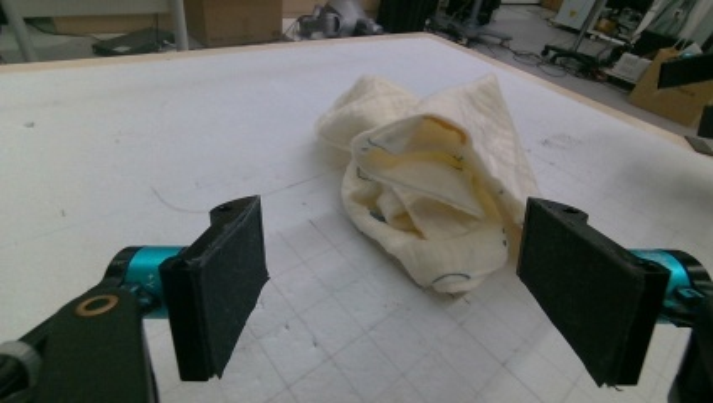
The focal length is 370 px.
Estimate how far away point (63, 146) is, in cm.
22.9
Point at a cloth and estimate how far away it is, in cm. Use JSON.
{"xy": [439, 185], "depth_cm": 17.6}
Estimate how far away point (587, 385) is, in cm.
15.8
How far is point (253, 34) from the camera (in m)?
2.330
